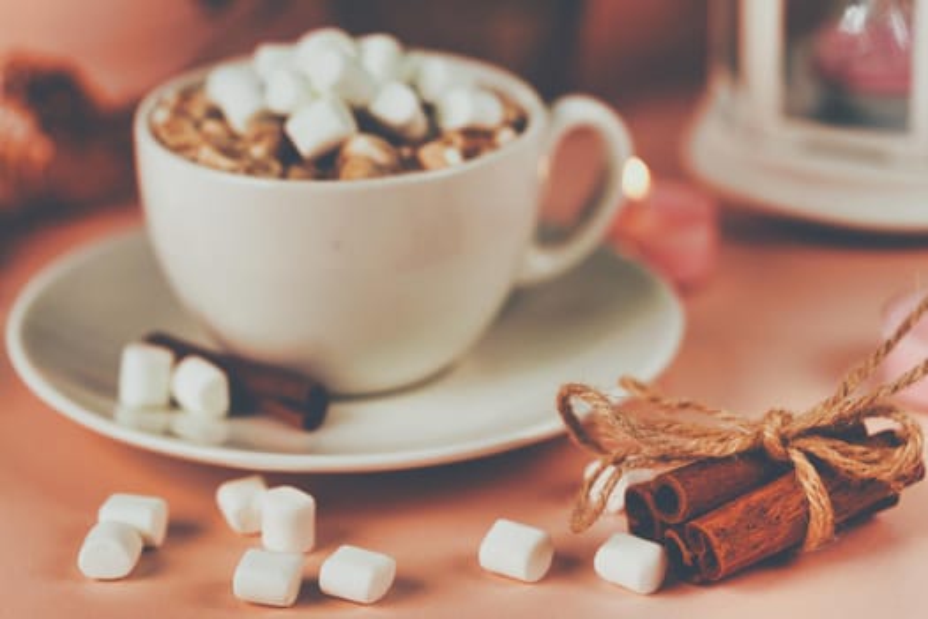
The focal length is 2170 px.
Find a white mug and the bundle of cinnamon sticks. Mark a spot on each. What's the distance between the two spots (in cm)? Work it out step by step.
White mug: at (368, 246), depth ~ 47.1 cm
Bundle of cinnamon sticks: at (746, 508), depth ~ 43.2 cm
Gap across the image ~ 9.4 cm
Depth gap = 47.1 - 43.2 = 3.9 cm
Total distance = sqrt(gap across the image**2 + depth gap**2) = sqrt(9.4**2 + 3.9**2) = 10.2 cm
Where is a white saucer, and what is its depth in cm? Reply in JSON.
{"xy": [357, 427], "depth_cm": 48.6}
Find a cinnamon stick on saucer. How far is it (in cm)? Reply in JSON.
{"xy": [258, 382], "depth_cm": 48.6}
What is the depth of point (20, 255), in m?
0.61
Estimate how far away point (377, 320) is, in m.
0.48
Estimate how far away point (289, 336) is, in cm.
48.7
